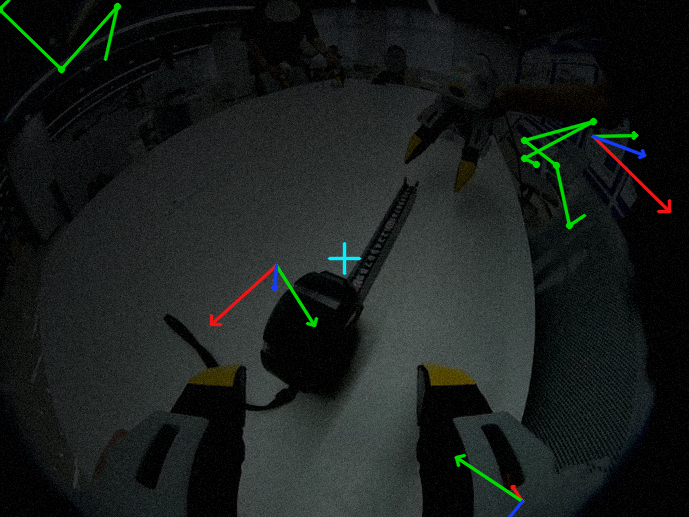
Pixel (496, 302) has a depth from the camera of twenty-three centimetres.
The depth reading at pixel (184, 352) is nineteen centimetres.
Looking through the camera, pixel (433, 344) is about twenty centimetres away.
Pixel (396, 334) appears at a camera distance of twenty-one centimetres.
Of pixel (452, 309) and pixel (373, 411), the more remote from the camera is pixel (452, 309).
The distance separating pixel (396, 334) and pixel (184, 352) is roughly twenty-two centimetres.
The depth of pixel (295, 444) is fifteen centimetres.
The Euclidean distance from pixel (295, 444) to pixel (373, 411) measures seven centimetres.
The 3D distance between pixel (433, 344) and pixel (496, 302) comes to eleven centimetres.
